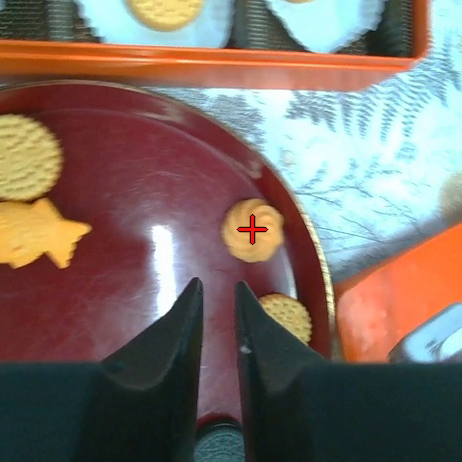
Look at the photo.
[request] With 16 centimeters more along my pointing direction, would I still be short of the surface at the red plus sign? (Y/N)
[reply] N
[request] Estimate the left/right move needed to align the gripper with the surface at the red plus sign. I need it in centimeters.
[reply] right: 1.9
